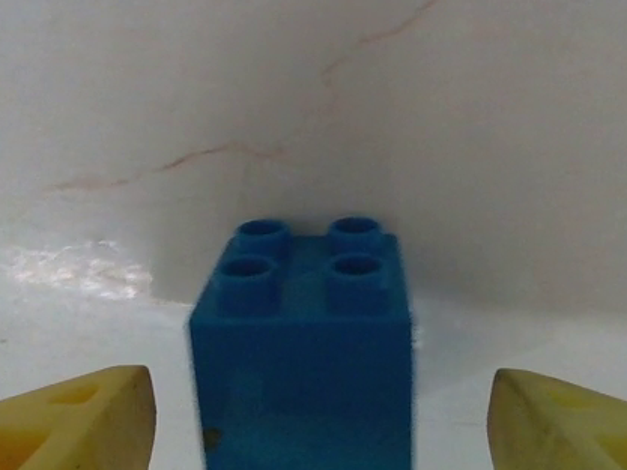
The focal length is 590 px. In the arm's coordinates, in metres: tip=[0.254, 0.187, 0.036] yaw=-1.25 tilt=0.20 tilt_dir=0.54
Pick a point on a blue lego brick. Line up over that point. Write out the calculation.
Blue lego brick: pixel (302, 358)
Where the gripper would land: (322, 397)
Offset right in the image ~ -0.003 m
Offset up in the image ~ 0.013 m
Image right, in the arm's axes = (cos(yaw), sin(yaw)) = (cos(-1.25), sin(-1.25)) = (0.315, -0.949)
Image up, in the arm's axes = (-sin(yaw), cos(yaw)) = (0.949, 0.315)
Move = offset right * image right + offset up * image up = -0.003 * (0.315, -0.949) + 0.013 * (0.949, 0.315) = (0.011, 0.007) m
New position = tip + move = (0.254, 0.187) + (0.011, 0.007) = (0.265, 0.194) m
Length of the move = sqrt(0.011**2 + 0.007**2) = 0.013 m
Lined up already (within 0.02 m)? 0.013 < 0.02, so yes
